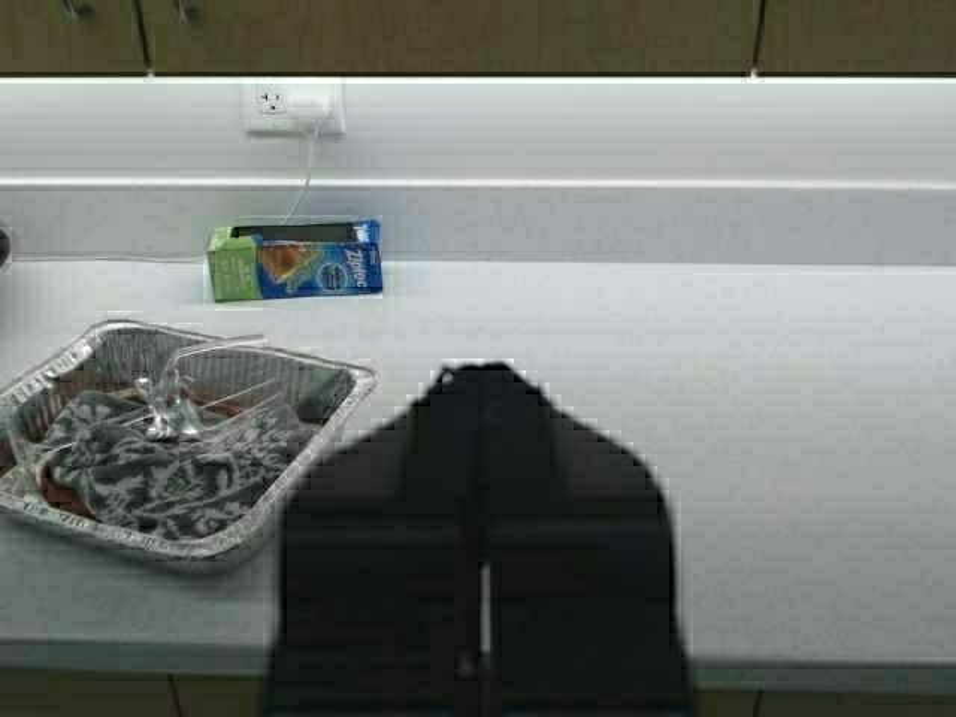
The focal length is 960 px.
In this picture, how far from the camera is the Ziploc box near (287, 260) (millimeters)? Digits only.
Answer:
968
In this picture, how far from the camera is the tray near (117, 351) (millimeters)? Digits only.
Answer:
830
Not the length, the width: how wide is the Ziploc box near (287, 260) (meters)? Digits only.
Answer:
0.071
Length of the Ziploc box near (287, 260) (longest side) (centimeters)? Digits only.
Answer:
17.0
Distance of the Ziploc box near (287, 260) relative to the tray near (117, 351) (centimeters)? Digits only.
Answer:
20.1
